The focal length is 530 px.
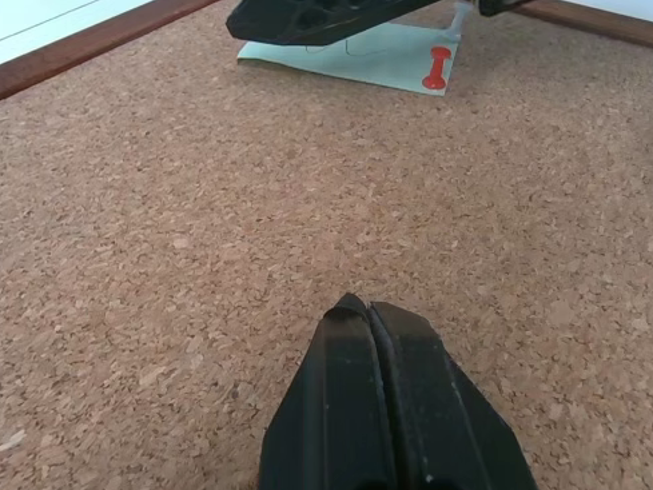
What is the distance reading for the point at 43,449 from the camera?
90mm

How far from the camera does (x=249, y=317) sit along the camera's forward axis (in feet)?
0.365

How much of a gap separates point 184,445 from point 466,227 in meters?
0.082

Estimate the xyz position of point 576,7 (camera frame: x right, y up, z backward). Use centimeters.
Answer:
(10.3, 9.8, -22.2)

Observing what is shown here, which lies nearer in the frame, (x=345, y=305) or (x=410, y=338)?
(x=410, y=338)

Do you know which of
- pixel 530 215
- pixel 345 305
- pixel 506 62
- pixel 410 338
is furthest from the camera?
pixel 506 62

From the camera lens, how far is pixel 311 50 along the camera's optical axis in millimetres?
197

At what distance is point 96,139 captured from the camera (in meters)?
0.158

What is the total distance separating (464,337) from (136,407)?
66 mm

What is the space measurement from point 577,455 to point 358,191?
80 mm

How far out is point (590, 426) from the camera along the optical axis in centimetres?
9.4

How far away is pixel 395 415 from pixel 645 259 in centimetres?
9.0

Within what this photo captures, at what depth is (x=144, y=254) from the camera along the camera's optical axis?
124 mm

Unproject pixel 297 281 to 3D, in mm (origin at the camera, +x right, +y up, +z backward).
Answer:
(-7, -8, -118)

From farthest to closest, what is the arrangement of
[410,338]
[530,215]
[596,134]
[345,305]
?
[596,134] → [530,215] → [345,305] → [410,338]

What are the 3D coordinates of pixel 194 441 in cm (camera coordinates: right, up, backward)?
(-2.4, -3.5, -9.1)

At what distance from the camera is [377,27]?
0.690 ft

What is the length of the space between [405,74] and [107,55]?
0.109 meters

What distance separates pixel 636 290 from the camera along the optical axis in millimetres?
117

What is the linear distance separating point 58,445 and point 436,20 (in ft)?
0.659

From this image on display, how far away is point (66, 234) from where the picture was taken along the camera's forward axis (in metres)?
0.129

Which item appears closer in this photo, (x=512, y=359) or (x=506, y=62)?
(x=512, y=359)

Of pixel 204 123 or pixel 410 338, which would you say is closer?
pixel 410 338
